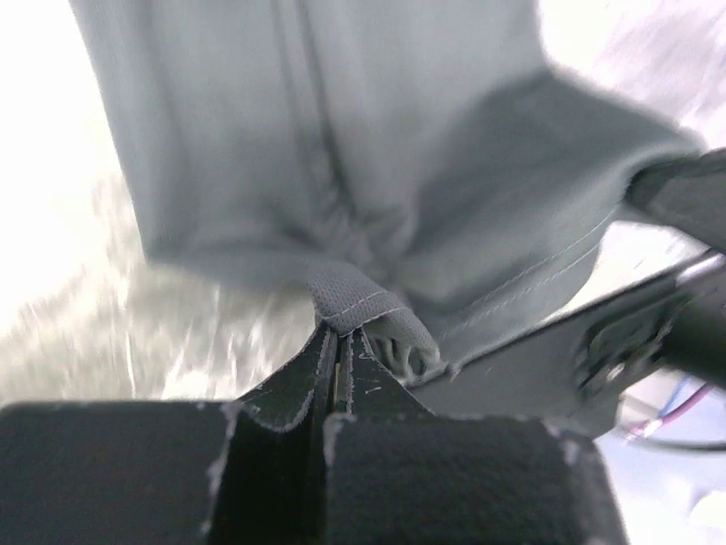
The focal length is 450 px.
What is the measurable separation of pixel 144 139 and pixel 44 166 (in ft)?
0.112

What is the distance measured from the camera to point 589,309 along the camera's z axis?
0.322m

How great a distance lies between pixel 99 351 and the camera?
0.178 meters

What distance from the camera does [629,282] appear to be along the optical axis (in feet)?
1.104

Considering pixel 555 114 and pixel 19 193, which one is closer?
pixel 19 193

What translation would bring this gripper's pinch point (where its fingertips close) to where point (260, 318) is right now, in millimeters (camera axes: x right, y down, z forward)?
(-41, 2, 57)

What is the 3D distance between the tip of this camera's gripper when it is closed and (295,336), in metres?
0.074

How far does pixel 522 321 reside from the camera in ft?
0.615

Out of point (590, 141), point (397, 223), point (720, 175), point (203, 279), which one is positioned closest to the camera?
point (720, 175)

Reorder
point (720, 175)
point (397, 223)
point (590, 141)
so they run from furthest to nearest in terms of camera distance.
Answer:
1. point (397, 223)
2. point (590, 141)
3. point (720, 175)

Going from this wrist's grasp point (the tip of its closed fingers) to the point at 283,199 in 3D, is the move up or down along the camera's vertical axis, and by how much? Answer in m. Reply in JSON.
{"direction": "up", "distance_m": 0.051}

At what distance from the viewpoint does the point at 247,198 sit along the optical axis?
7.34 inches

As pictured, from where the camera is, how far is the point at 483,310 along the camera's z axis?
179 millimetres

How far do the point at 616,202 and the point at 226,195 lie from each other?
0.149 meters

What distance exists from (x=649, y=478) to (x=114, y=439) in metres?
0.561

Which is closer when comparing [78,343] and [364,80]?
[78,343]

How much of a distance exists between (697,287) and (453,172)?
291 millimetres

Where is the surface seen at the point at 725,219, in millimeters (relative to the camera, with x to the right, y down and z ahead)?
(118, -18, 143)

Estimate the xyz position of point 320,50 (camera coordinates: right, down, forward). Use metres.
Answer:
(-0.017, -0.093, 0.182)

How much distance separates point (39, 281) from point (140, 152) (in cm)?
6.0

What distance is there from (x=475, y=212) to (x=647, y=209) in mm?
62

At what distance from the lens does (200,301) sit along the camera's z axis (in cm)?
19.1

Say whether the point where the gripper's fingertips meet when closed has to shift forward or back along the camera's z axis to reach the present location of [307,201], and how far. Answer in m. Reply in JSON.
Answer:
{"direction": "forward", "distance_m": 0.050}

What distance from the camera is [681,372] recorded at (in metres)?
0.348

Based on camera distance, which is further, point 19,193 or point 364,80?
point 364,80

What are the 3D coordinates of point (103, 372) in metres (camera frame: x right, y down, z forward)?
(-0.106, 0.040, 0.181)

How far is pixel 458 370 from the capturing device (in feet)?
0.904
